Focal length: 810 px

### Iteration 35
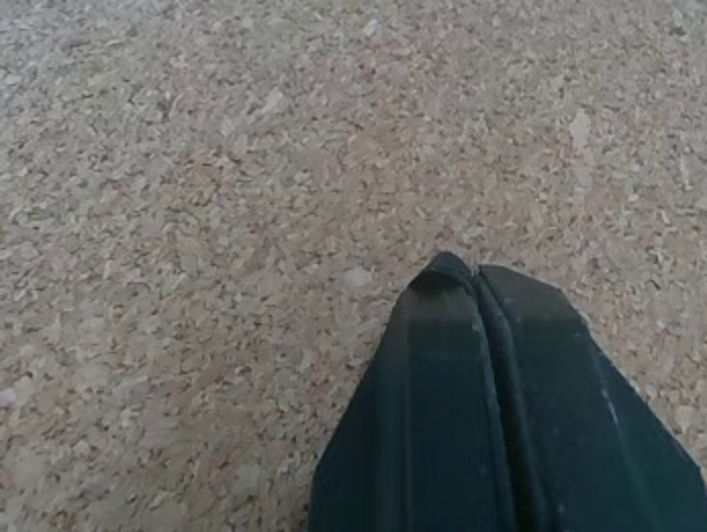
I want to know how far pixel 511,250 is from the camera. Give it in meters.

0.112 m


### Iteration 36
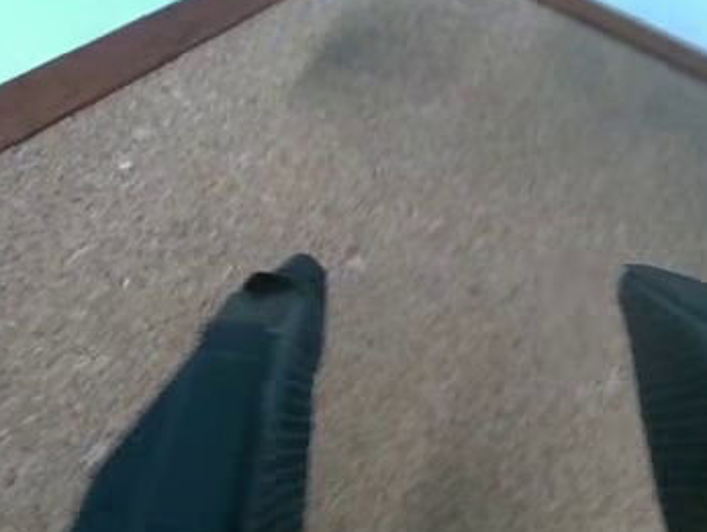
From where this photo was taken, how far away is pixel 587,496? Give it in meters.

0.149 m

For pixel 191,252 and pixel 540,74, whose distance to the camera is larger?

Pixel 540,74

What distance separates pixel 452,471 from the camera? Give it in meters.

0.147 m

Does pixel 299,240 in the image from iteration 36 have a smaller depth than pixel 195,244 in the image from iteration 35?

No

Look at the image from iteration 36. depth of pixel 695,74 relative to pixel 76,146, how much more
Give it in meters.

0.084 m


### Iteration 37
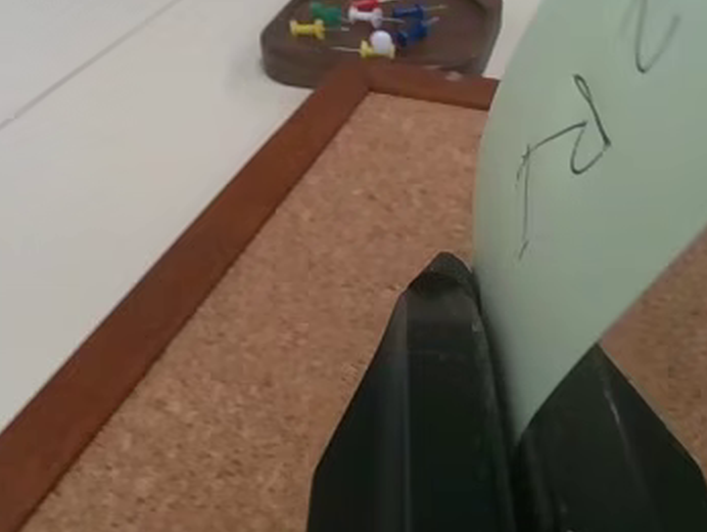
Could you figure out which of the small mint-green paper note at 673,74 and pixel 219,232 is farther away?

Pixel 219,232


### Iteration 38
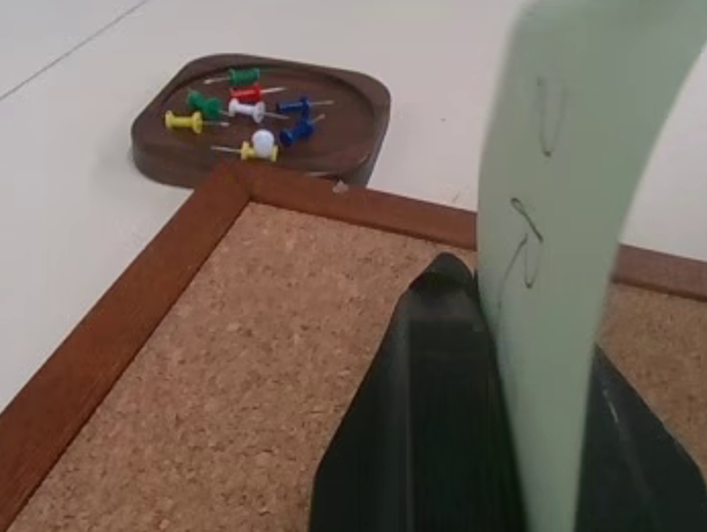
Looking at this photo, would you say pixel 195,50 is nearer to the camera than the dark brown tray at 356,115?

No

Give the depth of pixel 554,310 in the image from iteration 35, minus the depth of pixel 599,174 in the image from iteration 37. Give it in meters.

0.020 m

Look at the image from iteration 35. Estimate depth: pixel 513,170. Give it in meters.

0.120 m

